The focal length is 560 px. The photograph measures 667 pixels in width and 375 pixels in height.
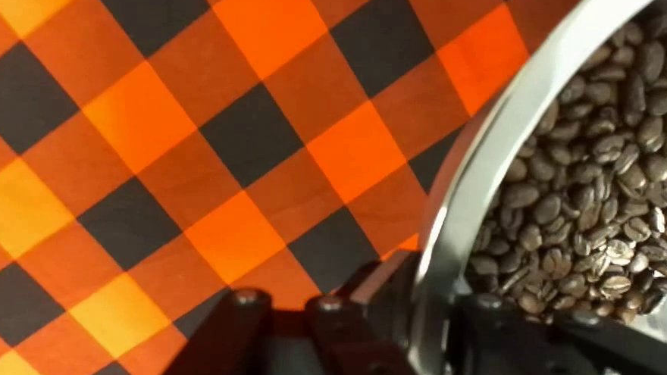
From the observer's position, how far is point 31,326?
305 millimetres

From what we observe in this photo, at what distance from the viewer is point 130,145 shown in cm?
28.0

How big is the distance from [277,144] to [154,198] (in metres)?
0.071

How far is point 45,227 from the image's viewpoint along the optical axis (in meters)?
0.287

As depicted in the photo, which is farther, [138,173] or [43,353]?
[43,353]

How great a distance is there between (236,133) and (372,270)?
0.489 ft

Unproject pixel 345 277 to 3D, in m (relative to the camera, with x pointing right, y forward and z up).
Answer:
(0.007, 0.323, -0.053)

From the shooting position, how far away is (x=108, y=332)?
1.027ft

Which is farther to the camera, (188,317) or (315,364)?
(188,317)

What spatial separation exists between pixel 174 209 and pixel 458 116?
6.26 inches

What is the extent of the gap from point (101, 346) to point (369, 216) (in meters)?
0.174

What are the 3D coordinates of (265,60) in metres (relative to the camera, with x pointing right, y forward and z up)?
(-0.034, 0.276, 0.062)

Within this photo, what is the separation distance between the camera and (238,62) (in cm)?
27.4

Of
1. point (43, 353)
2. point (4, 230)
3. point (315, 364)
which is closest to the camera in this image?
point (315, 364)

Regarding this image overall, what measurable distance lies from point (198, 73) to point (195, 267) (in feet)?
0.351

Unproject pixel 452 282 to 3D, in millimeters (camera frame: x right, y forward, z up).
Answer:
(30, 141, -24)

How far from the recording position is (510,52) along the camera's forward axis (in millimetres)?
293

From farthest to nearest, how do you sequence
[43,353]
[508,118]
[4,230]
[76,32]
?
1. [43,353]
2. [4,230]
3. [76,32]
4. [508,118]

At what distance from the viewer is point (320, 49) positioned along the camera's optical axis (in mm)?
278

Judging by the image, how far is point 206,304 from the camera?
316mm

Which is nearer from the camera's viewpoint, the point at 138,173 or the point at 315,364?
the point at 315,364

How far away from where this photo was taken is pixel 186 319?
0.318m

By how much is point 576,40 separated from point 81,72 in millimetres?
222
